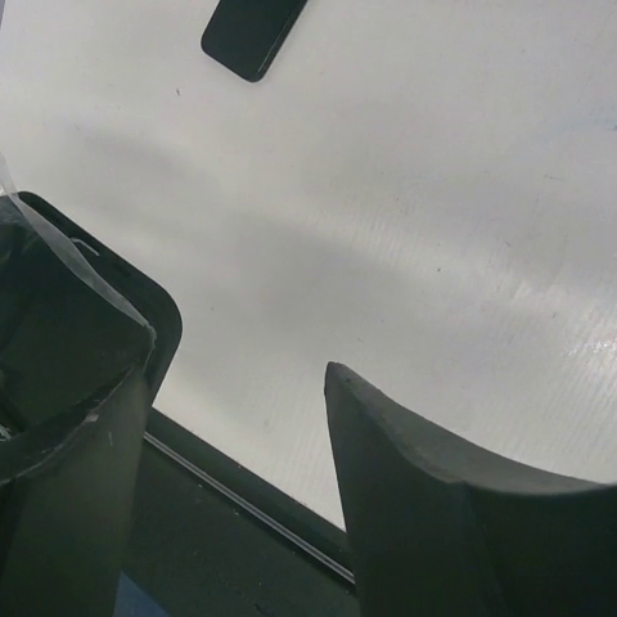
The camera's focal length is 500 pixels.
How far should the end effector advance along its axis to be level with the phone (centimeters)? 33.0 centimeters
